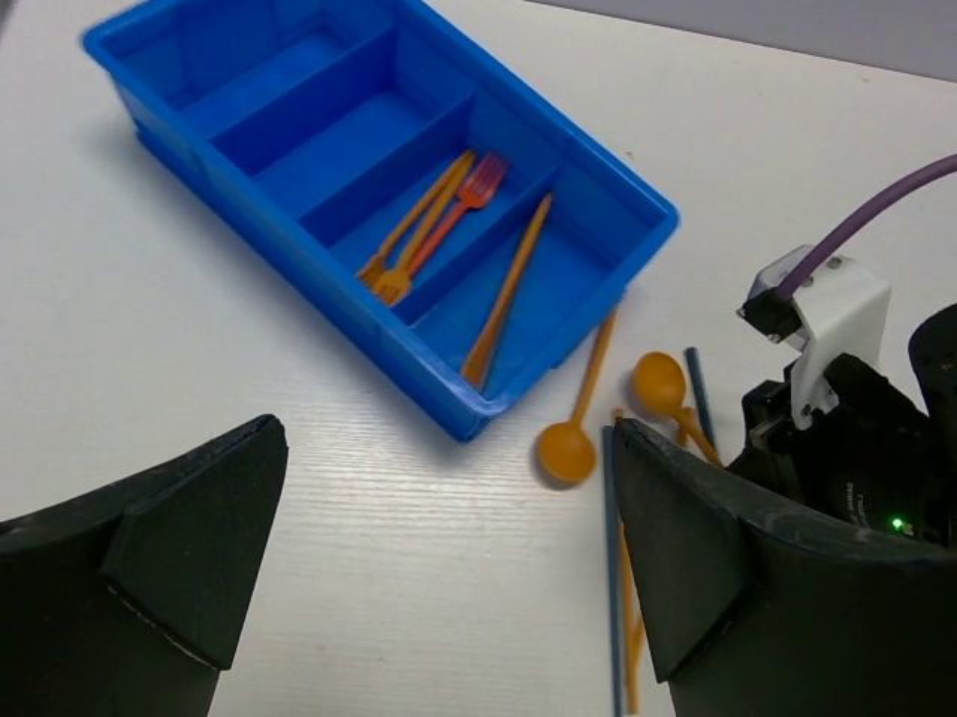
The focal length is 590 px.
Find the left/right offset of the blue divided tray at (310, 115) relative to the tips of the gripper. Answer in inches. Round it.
left: 4
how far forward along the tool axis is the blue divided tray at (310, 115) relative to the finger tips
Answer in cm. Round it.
33
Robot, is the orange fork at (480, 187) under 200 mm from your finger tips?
no
